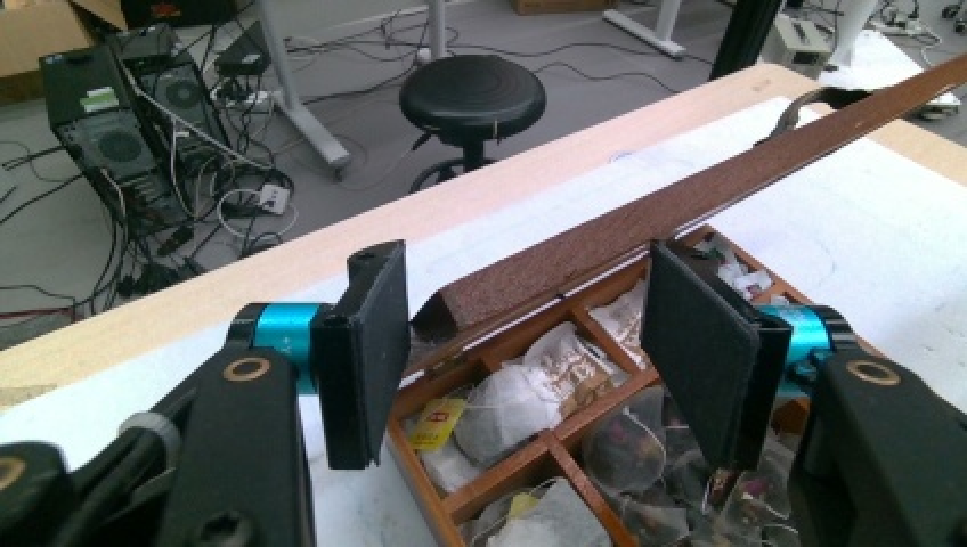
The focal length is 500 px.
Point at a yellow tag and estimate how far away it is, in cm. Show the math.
Pixel: (432, 431)
Edges: (421, 449), (449, 399)
Apparent size = √((449 - 421)² + (449 - 399)²) = 57 px
Physical size ≈ 2.8 cm
Depth = focal length · physical size / apparent size = 500 · 2.8 / 57 = 24.6 cm
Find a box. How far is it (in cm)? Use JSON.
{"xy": [548, 456], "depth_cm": 24.0}
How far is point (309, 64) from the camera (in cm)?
202.1
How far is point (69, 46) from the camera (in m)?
1.73
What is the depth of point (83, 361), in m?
0.34
